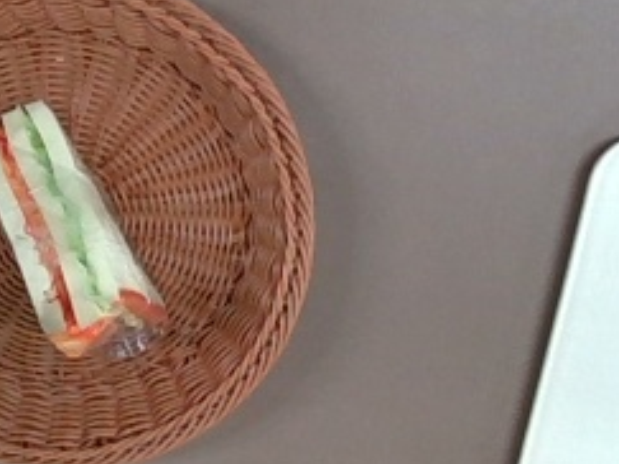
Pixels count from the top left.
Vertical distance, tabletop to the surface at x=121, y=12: 44 millimeters
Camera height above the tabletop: 598 millimeters
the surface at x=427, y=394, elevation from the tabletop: 0 millimeters
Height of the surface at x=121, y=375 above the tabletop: 24 millimeters
